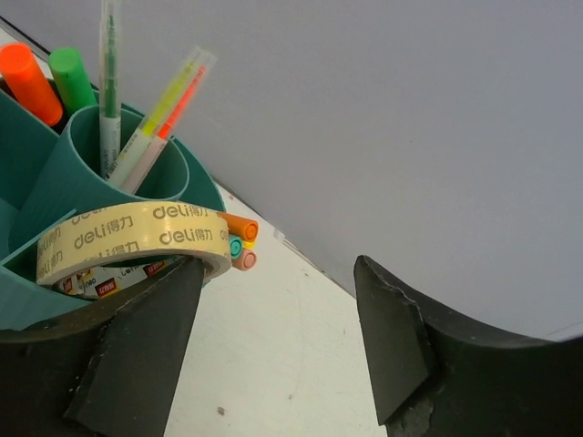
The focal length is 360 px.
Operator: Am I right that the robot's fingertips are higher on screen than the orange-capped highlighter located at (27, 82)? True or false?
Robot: false
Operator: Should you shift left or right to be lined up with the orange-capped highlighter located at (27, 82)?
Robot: left
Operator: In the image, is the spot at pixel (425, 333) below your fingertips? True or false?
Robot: true
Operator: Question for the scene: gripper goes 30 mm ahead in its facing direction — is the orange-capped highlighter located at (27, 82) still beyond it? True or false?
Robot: true
